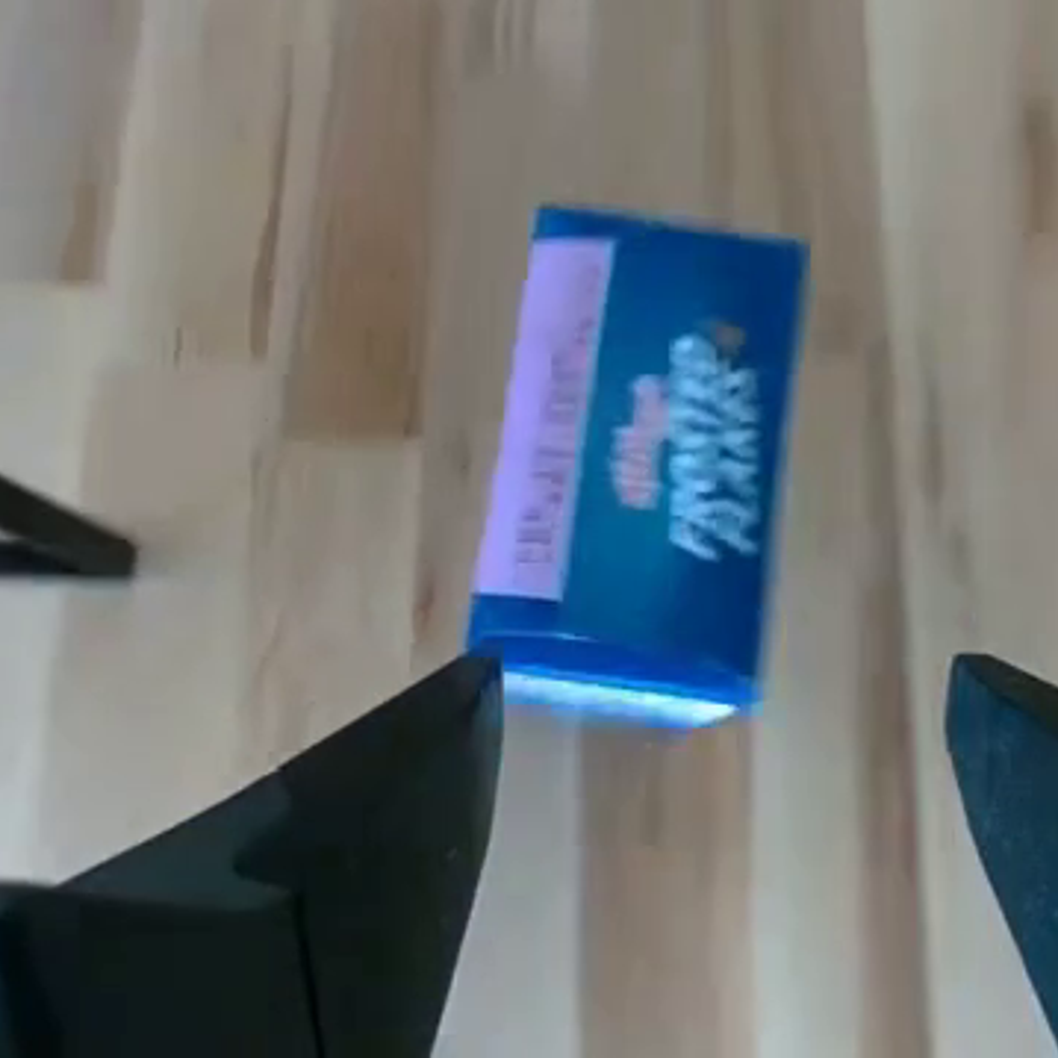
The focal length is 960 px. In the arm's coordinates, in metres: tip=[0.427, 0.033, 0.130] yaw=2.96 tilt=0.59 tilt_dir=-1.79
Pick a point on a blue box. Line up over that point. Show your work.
Blue box: at (629, 537)
Where the gripper would land: (719, 715)
Gap right in the image: about -0.014 m
Gap up in the image: about 0.025 m
Image right, in the arm's axes = (cos(yaw), sin(yaw)) = (cos(2.96), sin(2.96)) = (-0.984, 0.181)
Image up, in the arm's axes = (-sin(yaw), cos(yaw)) = (-0.181, -0.984)
Move = gap right * image right + gap up * image up = -0.014 * (-0.984, 0.181) + 0.025 * (-0.181, -0.984) = (0.009, -0.027) m
Target = tip + move = (0.427, 0.033) + (0.009, -0.027) = (0.436, 0.006) m
Distance to move = sqrt(0.009^2 + (-0.027)^2) = 0.028 m
Lined up before moving (within 0.02 m)? 0.028 >= 0.02, so no
